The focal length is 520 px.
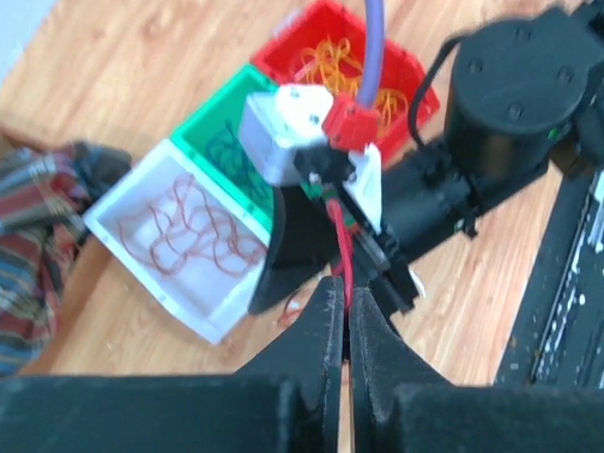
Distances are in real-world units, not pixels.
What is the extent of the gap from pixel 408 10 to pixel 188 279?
433 mm

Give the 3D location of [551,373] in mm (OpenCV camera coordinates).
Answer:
(259, 152, 511)

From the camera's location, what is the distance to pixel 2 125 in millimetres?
688

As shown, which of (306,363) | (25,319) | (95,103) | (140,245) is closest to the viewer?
(306,363)

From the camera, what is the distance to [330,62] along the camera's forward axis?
615 millimetres

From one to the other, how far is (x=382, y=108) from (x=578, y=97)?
41.6 centimetres

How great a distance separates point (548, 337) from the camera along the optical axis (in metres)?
0.524

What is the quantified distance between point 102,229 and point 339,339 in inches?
19.08

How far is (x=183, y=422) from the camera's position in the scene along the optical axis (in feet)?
0.110

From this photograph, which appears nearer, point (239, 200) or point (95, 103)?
point (239, 200)

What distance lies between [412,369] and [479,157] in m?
0.182

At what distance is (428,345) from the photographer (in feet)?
1.762

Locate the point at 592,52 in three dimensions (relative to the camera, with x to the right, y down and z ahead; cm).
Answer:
(12.6, -7.6, 21.3)

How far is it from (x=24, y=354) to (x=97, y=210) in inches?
5.94

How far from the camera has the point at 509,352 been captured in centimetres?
52.6

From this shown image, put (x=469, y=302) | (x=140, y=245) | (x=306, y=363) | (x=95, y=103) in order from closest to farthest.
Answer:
1. (x=306, y=363)
2. (x=469, y=302)
3. (x=140, y=245)
4. (x=95, y=103)

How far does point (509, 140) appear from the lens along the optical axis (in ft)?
0.713

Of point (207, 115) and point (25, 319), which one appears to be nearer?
point (25, 319)

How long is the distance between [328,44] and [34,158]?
34.4 cm

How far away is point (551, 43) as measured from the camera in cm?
21.7

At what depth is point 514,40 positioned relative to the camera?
220mm

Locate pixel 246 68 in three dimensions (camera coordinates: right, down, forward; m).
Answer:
(-0.059, -0.171, 0.571)

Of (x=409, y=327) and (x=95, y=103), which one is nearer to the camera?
(x=409, y=327)
